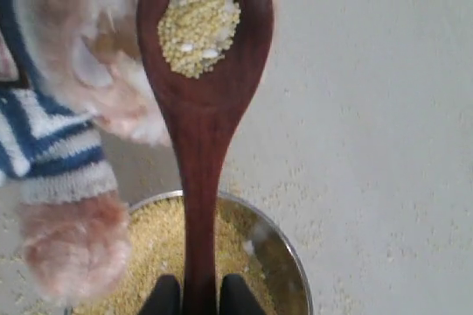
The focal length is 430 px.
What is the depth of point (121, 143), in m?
0.292
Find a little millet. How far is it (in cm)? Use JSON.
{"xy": [197, 24], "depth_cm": 11.1}
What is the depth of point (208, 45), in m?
0.111
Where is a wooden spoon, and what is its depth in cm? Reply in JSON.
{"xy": [202, 122], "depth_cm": 10.9}
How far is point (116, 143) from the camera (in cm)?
29.1
